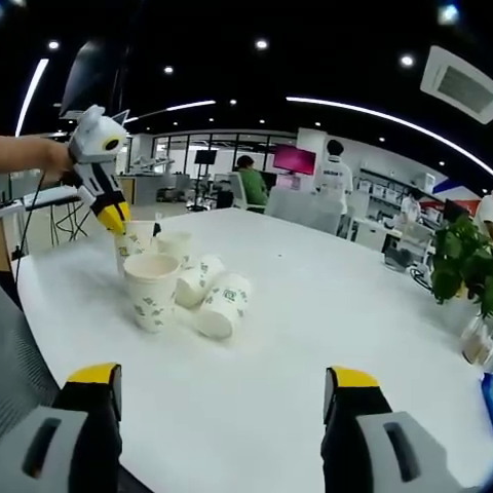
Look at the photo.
What length does the white paper cup at (155, 297) have (cm)?
Answer:
10.5 cm
